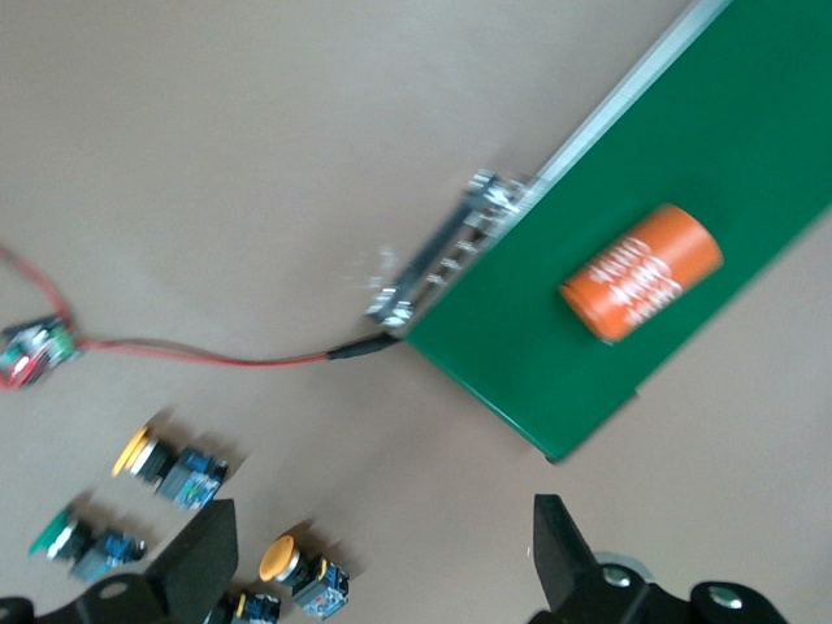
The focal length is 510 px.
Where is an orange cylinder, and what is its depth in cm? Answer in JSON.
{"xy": [668, 252], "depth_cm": 29.2}
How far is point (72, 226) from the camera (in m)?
0.361
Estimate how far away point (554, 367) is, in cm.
34.1
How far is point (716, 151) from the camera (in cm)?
30.0
